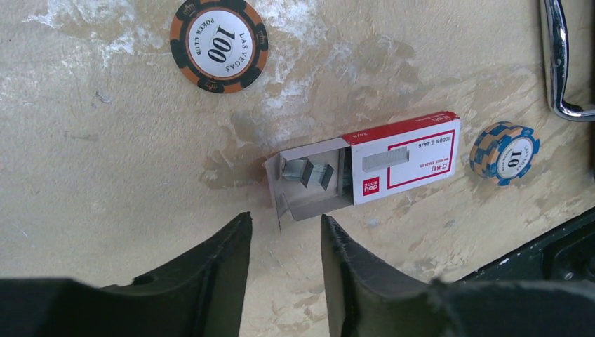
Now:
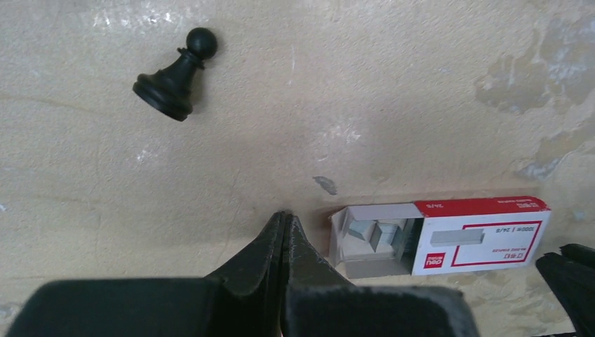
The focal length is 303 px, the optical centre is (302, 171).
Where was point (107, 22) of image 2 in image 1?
out of view
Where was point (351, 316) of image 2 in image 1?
on the gripper
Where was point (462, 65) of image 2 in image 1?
[178, 174]
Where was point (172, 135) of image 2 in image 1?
out of view
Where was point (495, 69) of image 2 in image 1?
[209, 165]
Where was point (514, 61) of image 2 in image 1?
[222, 152]
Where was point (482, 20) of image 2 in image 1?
[169, 140]
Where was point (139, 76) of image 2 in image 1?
out of view
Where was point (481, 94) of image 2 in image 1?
[212, 184]
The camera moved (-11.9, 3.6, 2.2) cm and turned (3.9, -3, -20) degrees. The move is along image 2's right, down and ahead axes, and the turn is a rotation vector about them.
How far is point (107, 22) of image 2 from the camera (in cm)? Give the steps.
In image 1: out of view, so can't triangulate
Depth ≈ 10.6 cm
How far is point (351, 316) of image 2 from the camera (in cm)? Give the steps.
In image 1: it moves with the camera, so can't triangulate
Depth ≈ 3.1 cm
